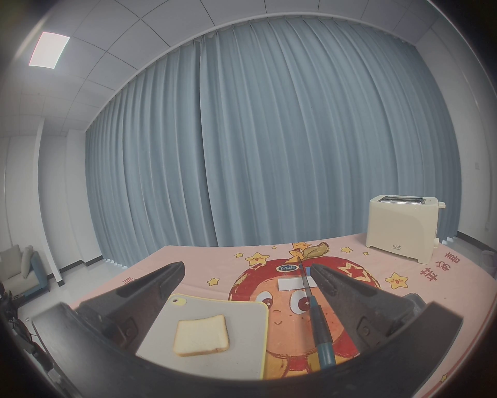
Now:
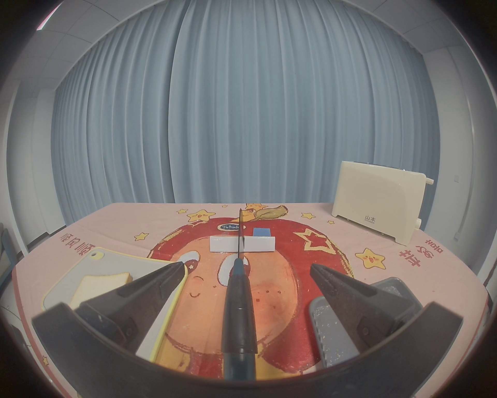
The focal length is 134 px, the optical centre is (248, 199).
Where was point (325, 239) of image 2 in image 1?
[362, 269]
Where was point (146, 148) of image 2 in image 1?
[186, 191]
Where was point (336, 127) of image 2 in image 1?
[358, 152]
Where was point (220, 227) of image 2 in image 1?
[278, 268]
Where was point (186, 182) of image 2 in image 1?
[226, 220]
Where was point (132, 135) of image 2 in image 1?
[171, 180]
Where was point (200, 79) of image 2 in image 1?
[229, 127]
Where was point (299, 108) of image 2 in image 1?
[321, 141]
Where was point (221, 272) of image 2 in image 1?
[291, 305]
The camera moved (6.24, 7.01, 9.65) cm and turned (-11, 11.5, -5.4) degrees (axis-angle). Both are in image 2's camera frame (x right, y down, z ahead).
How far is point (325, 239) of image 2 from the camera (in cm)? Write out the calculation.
In image 1: (362, 269)
Lens distortion: too large to triangulate
Depth by eye: about 25.3 cm
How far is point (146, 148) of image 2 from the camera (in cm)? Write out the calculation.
In image 1: (186, 191)
Lens distortion: too large to triangulate
Depth by eye: about 85.6 cm
